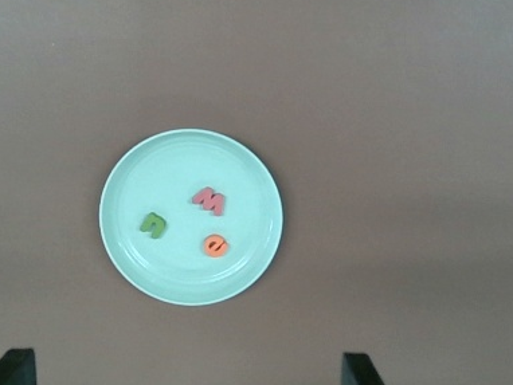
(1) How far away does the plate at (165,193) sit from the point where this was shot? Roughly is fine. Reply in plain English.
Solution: About 0.58 metres from the camera.
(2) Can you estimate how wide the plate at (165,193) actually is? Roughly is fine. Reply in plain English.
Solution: 0.20 metres wide.
